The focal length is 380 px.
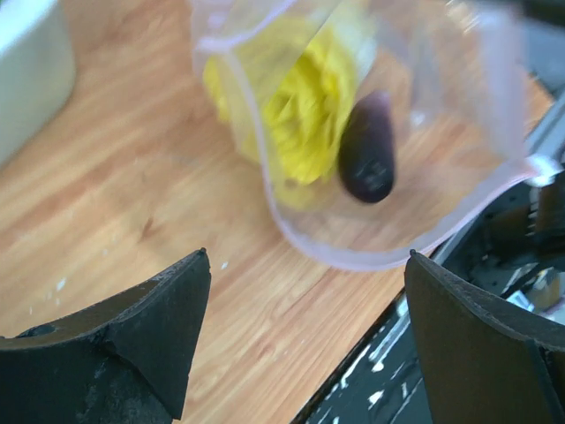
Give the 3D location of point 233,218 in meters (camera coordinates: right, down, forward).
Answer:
(-0.044, 0.006, 0.354)

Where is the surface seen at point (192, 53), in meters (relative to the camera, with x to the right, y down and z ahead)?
(-0.087, -0.155, 0.380)

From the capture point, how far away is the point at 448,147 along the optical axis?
43.6 cm

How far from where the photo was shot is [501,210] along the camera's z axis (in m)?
0.413

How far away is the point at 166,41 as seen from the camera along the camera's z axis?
379 mm

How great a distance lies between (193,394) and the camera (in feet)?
1.024

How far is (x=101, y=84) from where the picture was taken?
0.353 metres

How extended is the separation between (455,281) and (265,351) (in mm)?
255

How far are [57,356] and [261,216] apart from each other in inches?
11.87

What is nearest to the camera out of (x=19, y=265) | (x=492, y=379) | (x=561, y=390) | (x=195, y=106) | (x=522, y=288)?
(x=561, y=390)

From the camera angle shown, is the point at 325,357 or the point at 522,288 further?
the point at 522,288

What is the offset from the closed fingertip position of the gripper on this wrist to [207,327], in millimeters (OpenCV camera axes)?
(-73, 78, 177)

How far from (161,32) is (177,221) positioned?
0.189 meters

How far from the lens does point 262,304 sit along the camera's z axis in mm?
342

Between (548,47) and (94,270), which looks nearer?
(94,270)

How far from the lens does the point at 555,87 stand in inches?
21.34

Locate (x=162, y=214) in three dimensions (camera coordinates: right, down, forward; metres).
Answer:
(-0.103, 0.002, 0.340)

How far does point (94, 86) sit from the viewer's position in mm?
352

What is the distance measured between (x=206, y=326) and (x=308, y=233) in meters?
0.124

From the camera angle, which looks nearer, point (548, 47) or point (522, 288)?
point (522, 288)

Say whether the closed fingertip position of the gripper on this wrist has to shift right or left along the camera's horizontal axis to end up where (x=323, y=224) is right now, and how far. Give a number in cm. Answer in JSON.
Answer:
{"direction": "right", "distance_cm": 3.1}

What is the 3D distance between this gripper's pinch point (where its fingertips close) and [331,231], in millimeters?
229

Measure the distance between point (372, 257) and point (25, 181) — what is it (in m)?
0.310

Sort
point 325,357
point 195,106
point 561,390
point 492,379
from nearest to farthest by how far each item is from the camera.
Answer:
point 561,390 → point 492,379 → point 325,357 → point 195,106

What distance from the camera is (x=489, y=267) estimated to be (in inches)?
15.73

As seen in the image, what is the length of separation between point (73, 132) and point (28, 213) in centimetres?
7.6

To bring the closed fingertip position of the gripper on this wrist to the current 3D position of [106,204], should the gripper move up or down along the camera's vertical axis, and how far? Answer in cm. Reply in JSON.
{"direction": "up", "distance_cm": 2.5}
